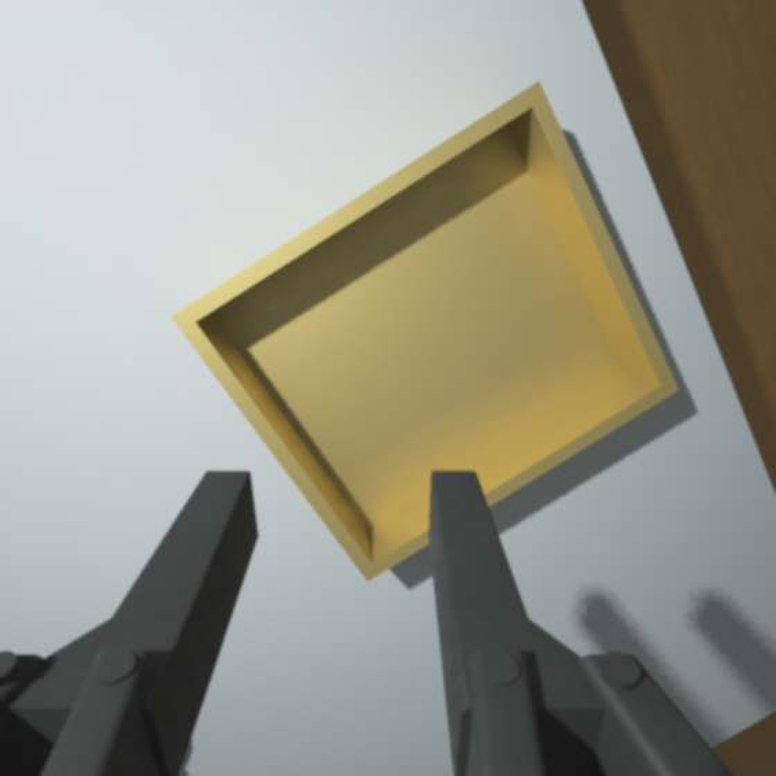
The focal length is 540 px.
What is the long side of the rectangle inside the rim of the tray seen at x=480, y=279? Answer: 20.5 centimeters
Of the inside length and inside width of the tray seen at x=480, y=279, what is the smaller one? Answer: 17.5 centimeters
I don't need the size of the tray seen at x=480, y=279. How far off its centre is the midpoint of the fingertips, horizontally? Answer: 6.5 centimeters
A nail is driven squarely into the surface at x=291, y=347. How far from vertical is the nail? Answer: 0°
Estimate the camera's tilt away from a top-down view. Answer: 16°
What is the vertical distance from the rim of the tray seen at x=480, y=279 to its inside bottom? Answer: 4.1 centimeters
